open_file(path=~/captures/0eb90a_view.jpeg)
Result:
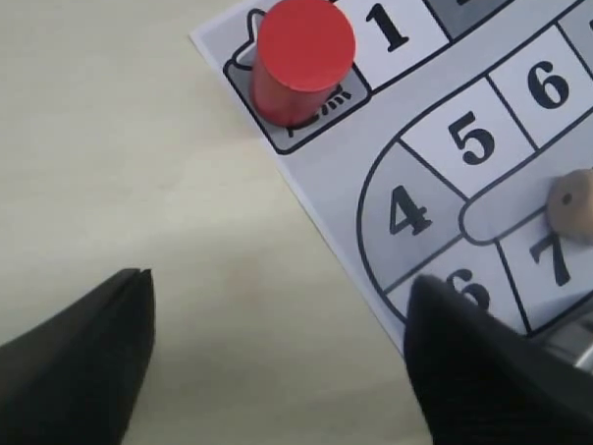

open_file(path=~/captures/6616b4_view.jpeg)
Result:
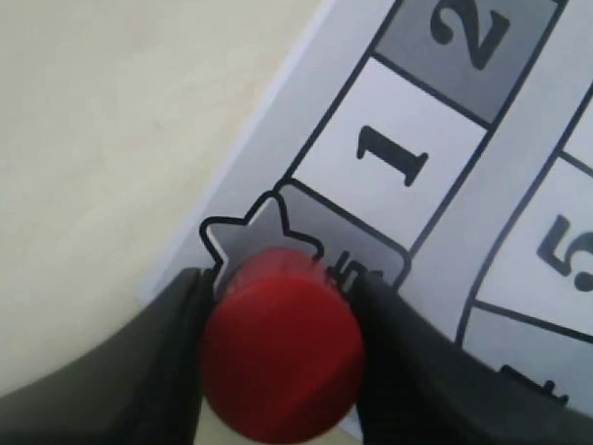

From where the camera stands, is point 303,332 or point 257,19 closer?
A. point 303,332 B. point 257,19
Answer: A. point 303,332
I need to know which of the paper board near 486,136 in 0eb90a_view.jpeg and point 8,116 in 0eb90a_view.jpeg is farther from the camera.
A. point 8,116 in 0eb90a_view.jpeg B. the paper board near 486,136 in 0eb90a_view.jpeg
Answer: B. the paper board near 486,136 in 0eb90a_view.jpeg
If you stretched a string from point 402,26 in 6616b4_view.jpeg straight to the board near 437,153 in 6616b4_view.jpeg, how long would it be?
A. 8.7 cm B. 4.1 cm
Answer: B. 4.1 cm
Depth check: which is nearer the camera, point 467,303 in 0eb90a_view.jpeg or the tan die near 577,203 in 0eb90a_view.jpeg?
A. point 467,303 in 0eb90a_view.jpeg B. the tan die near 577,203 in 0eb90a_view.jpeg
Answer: A. point 467,303 in 0eb90a_view.jpeg
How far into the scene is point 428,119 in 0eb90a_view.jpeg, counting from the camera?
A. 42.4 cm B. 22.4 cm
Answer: B. 22.4 cm
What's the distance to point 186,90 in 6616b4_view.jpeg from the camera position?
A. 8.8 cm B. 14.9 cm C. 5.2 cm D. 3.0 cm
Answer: B. 14.9 cm
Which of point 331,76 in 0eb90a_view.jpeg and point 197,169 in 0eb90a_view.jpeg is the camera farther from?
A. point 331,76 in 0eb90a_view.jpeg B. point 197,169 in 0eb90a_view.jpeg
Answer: B. point 197,169 in 0eb90a_view.jpeg
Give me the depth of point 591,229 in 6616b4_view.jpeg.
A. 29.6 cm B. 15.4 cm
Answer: B. 15.4 cm
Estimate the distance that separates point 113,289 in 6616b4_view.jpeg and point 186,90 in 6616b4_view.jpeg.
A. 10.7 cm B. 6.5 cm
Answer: B. 6.5 cm
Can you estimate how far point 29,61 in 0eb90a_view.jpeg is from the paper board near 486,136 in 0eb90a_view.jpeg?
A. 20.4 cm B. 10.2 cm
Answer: A. 20.4 cm
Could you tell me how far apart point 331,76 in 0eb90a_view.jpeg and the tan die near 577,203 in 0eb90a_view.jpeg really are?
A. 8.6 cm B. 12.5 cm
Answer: B. 12.5 cm
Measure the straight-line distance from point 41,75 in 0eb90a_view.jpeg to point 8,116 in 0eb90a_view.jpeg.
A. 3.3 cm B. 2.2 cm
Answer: B. 2.2 cm
